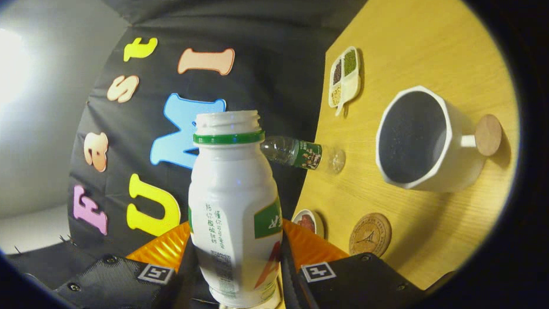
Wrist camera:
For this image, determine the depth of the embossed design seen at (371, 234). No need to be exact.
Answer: 209mm.
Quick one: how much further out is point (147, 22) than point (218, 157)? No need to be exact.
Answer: 564mm.
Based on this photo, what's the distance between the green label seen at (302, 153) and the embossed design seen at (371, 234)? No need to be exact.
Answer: 208mm.
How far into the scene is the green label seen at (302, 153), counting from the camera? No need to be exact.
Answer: 360mm.
